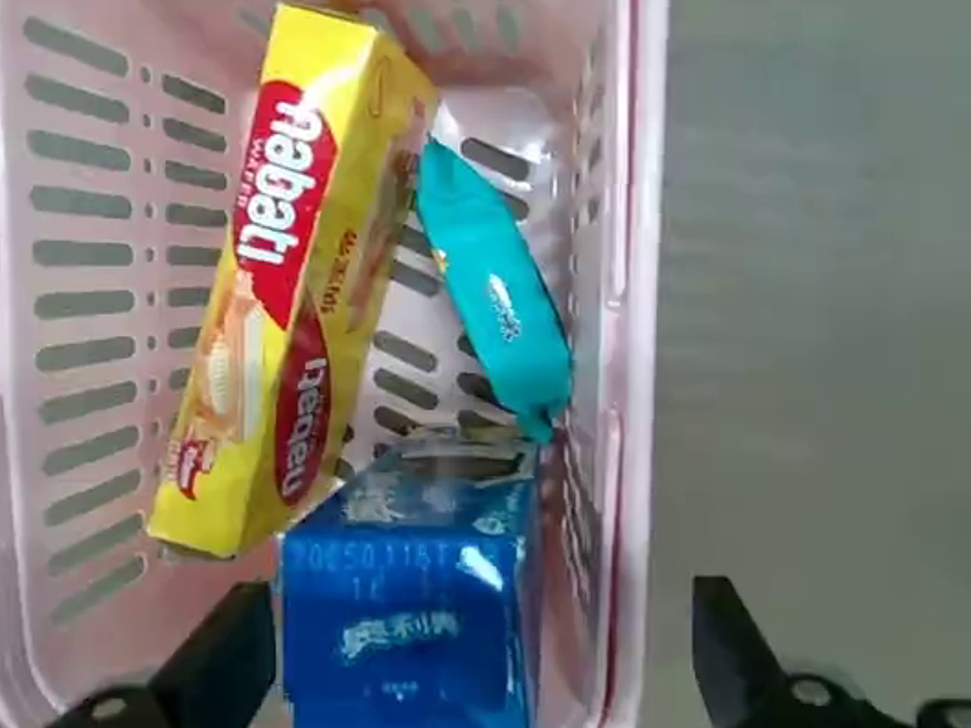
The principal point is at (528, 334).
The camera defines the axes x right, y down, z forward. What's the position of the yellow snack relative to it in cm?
(-6.3, -7.8, 24.3)
